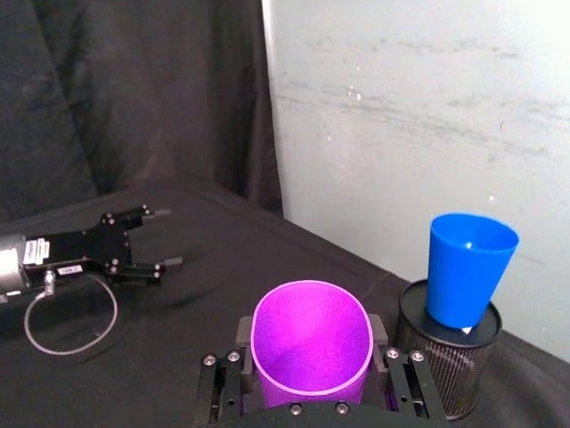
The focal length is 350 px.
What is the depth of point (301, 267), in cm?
53.3
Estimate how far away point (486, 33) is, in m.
0.553
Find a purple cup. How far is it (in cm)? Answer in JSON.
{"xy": [312, 330], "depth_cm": 17.0}
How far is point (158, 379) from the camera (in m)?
0.363
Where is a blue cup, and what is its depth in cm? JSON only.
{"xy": [472, 267], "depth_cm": 25.5}
